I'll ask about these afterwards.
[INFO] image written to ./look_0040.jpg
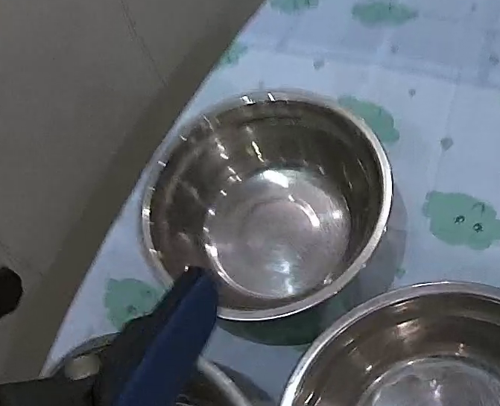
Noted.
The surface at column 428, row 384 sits 26.1cm from the camera.
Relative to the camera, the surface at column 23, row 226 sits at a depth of 59.4cm.
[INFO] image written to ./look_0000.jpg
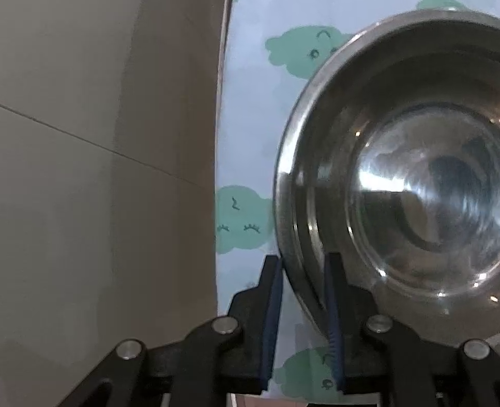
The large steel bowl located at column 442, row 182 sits 15.7cm from the camera.
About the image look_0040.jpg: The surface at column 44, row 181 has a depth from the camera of 61.7cm.
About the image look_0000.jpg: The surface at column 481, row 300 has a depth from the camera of 14.4cm.
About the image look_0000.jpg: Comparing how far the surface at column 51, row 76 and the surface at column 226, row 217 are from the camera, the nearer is the surface at column 226, row 217.
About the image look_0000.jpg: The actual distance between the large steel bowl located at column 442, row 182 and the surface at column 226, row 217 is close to 13.6cm.
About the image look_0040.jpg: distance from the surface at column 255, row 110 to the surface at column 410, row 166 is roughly 13.1cm
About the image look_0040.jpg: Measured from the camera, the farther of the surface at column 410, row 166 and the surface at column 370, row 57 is the surface at column 370, row 57.
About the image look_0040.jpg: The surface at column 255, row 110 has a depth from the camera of 35.4cm.
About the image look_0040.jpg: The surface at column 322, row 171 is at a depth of 35.2cm.
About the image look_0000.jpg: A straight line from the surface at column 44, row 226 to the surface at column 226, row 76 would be 28.0cm long.
